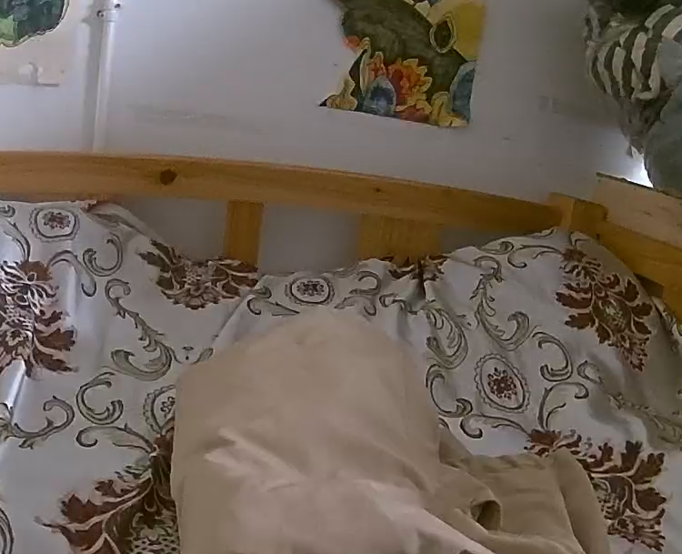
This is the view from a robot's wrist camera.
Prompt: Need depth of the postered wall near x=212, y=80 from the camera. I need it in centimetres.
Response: around 89.2 cm

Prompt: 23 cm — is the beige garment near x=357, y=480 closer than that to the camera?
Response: no

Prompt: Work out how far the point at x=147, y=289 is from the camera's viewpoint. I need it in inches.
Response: around 30.2 in

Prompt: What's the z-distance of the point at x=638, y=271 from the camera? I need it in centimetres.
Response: around 90.4 cm

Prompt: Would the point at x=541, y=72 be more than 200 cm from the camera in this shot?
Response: no

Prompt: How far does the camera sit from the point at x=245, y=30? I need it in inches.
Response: around 35.0 in

